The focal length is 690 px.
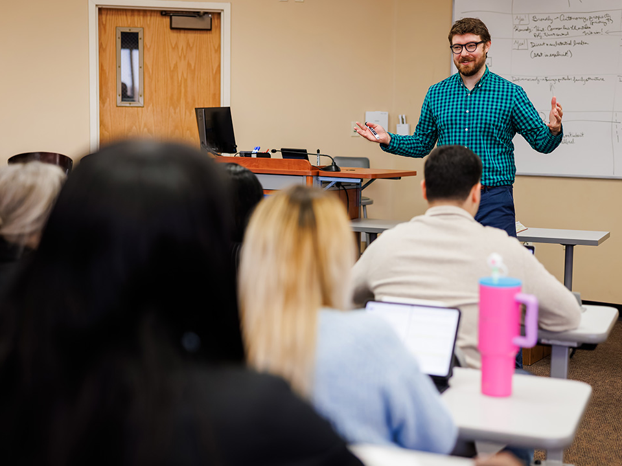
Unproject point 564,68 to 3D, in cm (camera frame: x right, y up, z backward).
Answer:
(186, 121, -501)

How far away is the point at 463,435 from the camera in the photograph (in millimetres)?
1339

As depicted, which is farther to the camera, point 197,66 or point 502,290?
point 197,66

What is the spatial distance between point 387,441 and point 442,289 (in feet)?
2.42

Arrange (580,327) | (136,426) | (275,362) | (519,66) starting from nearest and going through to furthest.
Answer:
(136,426) < (275,362) < (580,327) < (519,66)

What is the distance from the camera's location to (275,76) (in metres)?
5.85

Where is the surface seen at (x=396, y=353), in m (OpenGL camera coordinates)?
(0.14, -0.19, -1.11)

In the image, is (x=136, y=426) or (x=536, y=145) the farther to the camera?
(x=536, y=145)

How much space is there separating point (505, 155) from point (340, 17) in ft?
9.35

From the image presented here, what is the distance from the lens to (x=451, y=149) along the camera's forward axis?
2093 millimetres

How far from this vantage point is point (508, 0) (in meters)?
5.18

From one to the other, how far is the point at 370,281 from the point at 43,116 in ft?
15.6

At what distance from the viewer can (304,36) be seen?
5802mm

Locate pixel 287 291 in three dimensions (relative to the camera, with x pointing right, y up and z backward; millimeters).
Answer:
(-33, -85, -1004)

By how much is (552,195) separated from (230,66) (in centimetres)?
284

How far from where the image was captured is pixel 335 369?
1.07 meters

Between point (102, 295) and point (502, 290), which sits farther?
point (502, 290)

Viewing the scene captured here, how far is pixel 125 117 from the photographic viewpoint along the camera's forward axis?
6.02 m

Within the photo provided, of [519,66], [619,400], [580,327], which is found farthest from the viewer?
[519,66]

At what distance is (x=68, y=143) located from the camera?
19.5ft

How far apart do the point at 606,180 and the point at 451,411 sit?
4.14 m

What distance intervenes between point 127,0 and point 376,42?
2.09 metres

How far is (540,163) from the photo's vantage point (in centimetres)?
520
